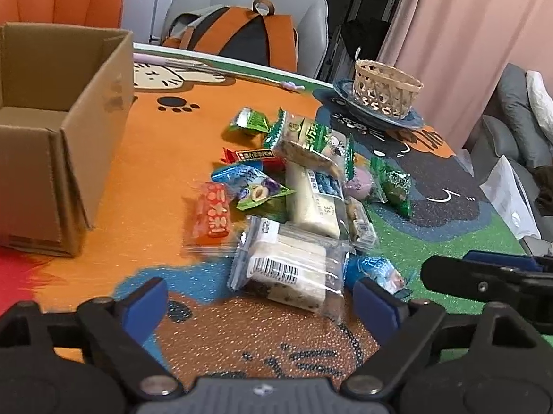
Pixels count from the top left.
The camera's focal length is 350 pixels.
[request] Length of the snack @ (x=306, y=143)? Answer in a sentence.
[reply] That's around 82 mm.
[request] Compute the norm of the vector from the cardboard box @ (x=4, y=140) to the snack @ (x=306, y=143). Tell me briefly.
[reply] Roughly 229 mm.
